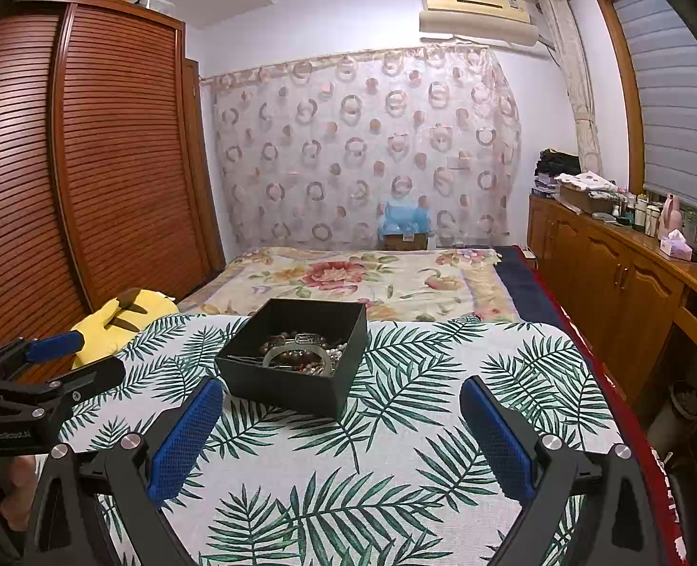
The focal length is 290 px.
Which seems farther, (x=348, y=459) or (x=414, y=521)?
(x=348, y=459)

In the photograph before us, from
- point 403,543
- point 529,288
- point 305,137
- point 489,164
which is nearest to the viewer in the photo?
point 403,543

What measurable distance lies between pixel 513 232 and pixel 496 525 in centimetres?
226.5

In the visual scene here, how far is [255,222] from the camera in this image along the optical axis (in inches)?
90.51

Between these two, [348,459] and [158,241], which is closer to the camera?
[348,459]

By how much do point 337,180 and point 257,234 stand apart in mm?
797

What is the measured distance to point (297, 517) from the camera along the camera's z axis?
0.544ft

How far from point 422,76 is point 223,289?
6.240ft

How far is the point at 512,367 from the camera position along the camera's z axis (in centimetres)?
28.9

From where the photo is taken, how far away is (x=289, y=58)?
172.7 centimetres

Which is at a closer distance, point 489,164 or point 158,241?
point 158,241

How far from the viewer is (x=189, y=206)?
1242mm

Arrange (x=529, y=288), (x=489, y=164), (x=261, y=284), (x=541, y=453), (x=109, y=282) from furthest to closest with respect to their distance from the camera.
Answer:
(x=489, y=164), (x=261, y=284), (x=529, y=288), (x=109, y=282), (x=541, y=453)

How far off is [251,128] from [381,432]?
2.33 metres

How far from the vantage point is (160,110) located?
94.0cm

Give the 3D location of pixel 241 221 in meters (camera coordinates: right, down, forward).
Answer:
(-0.890, -0.520, 2.311)

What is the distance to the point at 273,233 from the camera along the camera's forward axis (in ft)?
7.59

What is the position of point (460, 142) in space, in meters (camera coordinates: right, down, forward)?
(0.795, -1.008, 1.813)

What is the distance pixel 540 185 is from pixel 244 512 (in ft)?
7.67

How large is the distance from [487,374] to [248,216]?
231.6 centimetres

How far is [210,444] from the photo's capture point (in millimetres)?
230

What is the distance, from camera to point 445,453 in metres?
0.21

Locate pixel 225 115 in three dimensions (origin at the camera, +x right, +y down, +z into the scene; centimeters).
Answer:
(-97.8, -137.3, 194.2)
